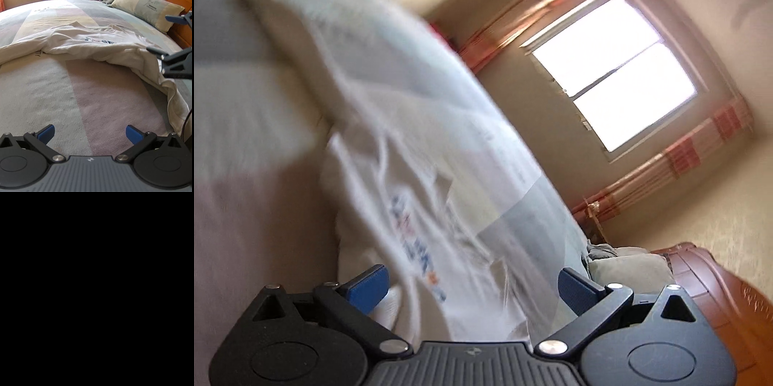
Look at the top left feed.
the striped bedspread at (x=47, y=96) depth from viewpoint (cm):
18.5
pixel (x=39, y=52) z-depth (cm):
24.7
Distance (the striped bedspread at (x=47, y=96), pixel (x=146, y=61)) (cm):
22.4
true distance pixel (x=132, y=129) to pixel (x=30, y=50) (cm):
28.5
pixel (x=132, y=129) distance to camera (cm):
11.9
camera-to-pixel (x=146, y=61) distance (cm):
22.7
